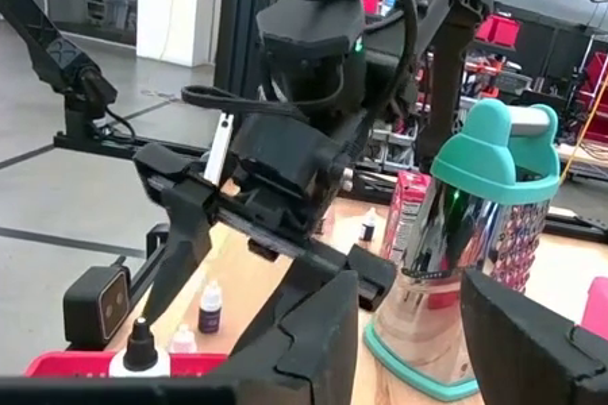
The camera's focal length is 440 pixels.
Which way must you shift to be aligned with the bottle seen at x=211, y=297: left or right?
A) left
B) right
A)
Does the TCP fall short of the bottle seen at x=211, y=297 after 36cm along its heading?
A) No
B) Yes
A)
